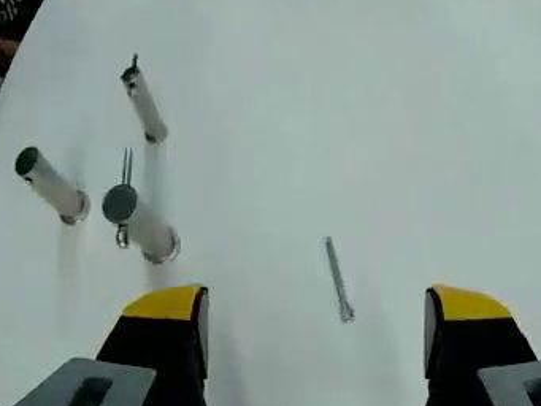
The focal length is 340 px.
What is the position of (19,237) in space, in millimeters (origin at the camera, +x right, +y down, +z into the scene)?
(-189, 35, 203)

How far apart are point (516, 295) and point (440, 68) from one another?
213 mm

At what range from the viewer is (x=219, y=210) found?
21.3cm

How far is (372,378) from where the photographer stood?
0.168 m

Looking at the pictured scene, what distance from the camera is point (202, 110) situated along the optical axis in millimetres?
248

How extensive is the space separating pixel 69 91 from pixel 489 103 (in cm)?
39.1

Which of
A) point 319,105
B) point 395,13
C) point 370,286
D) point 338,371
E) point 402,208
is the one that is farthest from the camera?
point 395,13

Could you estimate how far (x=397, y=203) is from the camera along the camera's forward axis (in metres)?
0.213

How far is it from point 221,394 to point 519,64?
411mm

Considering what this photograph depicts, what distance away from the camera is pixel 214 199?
21.7 cm

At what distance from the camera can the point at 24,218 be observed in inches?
8.24

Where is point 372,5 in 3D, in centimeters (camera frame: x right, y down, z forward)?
(11.0, -21.4, 31.0)

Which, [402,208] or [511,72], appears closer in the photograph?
[402,208]

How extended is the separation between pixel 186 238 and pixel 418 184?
0.519ft

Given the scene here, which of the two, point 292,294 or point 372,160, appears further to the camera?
point 372,160

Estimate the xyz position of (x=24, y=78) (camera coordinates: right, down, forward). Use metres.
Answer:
(-0.270, -0.117, 0.274)

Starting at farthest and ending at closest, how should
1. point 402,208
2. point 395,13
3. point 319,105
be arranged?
point 395,13
point 319,105
point 402,208

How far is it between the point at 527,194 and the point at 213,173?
9.50 inches

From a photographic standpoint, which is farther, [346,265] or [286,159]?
[286,159]

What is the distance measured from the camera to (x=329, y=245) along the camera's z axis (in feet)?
0.662

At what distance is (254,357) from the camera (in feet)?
0.576

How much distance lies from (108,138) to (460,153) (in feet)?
0.898

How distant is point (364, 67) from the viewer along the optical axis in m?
0.267
